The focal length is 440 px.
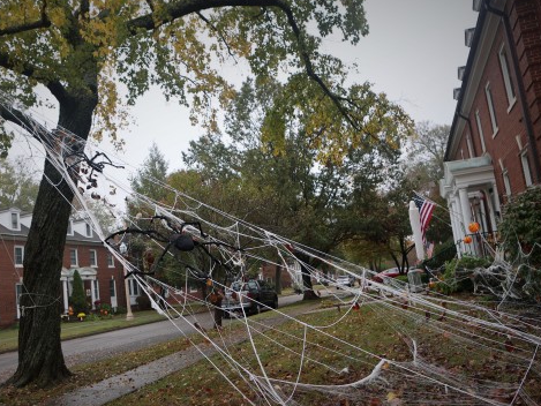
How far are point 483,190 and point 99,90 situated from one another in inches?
604

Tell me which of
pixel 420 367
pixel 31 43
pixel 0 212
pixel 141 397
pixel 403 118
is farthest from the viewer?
pixel 0 212

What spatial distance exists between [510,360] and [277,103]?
7.09 m

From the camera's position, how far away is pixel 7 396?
6.97 metres

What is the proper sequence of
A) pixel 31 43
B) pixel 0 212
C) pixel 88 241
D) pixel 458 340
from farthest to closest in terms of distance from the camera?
pixel 88 241
pixel 0 212
pixel 31 43
pixel 458 340

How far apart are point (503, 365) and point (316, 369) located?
2.35 meters

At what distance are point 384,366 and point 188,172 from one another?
23.1 metres

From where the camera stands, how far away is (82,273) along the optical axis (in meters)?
34.5

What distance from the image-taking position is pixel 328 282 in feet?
12.6

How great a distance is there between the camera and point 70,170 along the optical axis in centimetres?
566

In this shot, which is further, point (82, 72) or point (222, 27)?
point (222, 27)

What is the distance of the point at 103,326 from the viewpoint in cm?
2251

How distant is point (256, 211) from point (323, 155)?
322 inches

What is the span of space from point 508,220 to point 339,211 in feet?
65.9

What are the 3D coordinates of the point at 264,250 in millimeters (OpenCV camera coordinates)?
(-266, 2019, 18649)

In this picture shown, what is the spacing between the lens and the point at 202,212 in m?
15.2

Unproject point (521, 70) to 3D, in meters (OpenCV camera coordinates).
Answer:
(6.43, -3.39, 11.90)

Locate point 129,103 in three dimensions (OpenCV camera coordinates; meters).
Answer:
(-3.22, -2.28, 9.95)

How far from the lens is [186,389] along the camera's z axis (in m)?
6.41

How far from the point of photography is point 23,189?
42889 millimetres

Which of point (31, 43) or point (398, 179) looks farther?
point (398, 179)

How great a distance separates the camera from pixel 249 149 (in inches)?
1087

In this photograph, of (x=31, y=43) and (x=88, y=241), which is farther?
(x=88, y=241)
